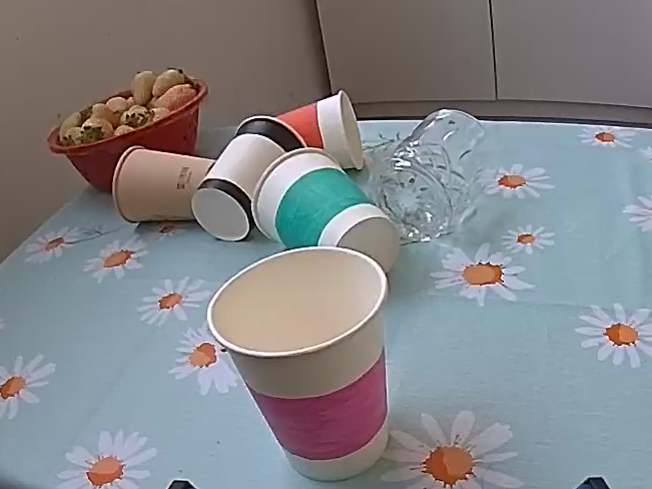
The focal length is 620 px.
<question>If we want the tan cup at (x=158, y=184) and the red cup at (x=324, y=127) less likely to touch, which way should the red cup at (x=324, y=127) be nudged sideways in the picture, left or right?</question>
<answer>Right.</answer>
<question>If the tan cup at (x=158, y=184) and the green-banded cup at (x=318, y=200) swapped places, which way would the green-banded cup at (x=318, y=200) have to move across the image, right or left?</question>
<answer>Left.</answer>
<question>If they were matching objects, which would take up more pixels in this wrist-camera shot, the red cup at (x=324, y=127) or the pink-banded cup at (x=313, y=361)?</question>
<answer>The pink-banded cup.</answer>
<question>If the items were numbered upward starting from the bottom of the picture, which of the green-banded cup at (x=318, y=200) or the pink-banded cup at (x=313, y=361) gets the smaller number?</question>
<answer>The pink-banded cup.</answer>
